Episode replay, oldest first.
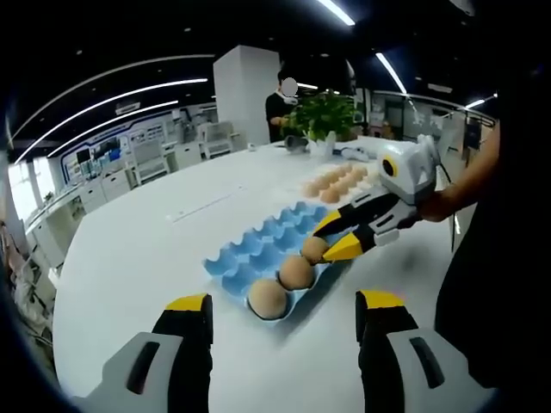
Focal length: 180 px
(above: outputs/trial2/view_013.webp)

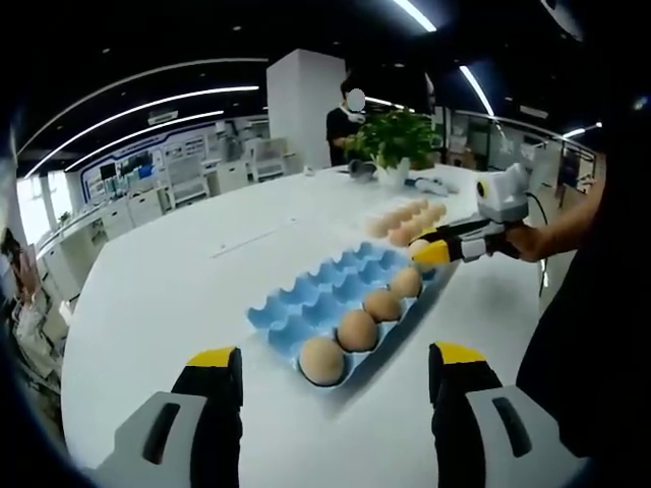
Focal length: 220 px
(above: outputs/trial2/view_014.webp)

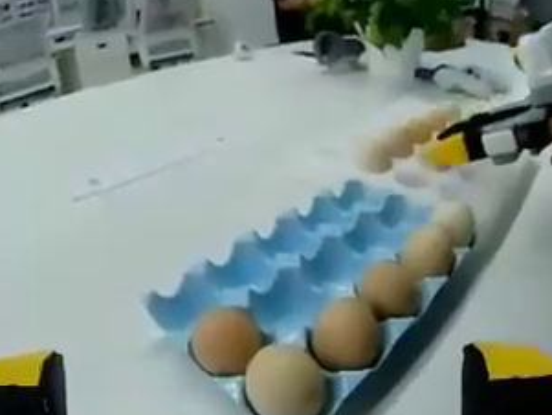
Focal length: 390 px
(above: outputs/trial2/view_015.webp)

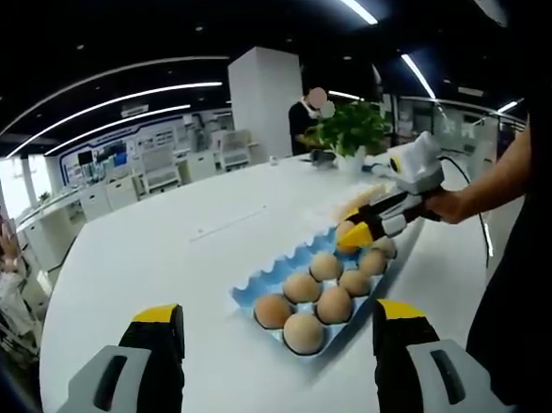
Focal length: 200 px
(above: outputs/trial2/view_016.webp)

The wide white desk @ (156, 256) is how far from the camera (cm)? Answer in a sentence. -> The wide white desk @ (156, 256) has a depth from the camera of 38 centimetres.
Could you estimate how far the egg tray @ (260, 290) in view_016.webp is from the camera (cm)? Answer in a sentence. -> The range from the camera to the egg tray @ (260, 290) in view_016.webp is 26 centimetres.
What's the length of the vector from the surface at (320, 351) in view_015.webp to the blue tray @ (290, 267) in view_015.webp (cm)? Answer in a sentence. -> The distance from the surface at (320, 351) in view_015.webp to the blue tray @ (290, 267) in view_015.webp is 7 centimetres.
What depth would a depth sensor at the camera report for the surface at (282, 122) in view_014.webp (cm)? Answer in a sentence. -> From where the picture was taken, the surface at (282, 122) in view_014.webp is about 308 centimetres away.
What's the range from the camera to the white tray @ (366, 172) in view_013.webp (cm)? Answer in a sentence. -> The camera sees the white tray @ (366, 172) in view_013.webp at a depth of 50 centimetres.
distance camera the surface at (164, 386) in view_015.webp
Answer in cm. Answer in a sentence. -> The depth at the surface at (164, 386) in view_015.webp is 22 centimetres.
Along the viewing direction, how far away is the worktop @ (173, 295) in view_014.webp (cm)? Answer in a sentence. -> The z-distance from the camera to the worktop @ (173, 295) in view_014.webp is 31 centimetres.
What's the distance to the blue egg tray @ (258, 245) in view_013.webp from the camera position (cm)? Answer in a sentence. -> From the lens, the blue egg tray @ (258, 245) in view_013.webp is about 28 centimetres away.
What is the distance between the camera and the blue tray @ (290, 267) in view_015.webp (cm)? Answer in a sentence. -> The distance between the lens and the blue tray @ (290, 267) in view_015.webp is 27 centimetres.
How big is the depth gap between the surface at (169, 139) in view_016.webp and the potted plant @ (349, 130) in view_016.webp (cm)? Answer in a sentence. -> Behind the potted plant @ (349, 130) in view_016.webp, at a greater camera distance, sits the surface at (169, 139) in view_016.webp, by 496 centimetres.
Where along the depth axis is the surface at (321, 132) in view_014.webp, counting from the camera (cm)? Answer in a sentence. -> The surface at (321, 132) in view_014.webp lies at roughly 299 centimetres from the camera.
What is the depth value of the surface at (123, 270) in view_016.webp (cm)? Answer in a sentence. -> Along the camera's viewing axis, the surface at (123, 270) in view_016.webp is 33 centimetres out.
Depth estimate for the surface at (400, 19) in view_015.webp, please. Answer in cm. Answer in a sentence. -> From the lens, the surface at (400, 19) in view_015.webp is about 72 centimetres away.
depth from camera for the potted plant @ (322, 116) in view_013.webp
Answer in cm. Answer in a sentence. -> The z-distance from the camera to the potted plant @ (322, 116) in view_013.webp is 71 centimetres.
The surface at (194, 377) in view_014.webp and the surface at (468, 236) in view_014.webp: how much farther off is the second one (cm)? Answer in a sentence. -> The front-to-back separation from the surface at (194, 377) in view_014.webp back to the surface at (468, 236) in view_014.webp is 17 centimetres.
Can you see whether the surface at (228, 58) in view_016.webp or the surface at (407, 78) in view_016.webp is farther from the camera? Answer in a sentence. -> Of the pair the surface at (228, 58) in view_016.webp and the surface at (407, 78) in view_016.webp, the one farther out is the surface at (407, 78) in view_016.webp.
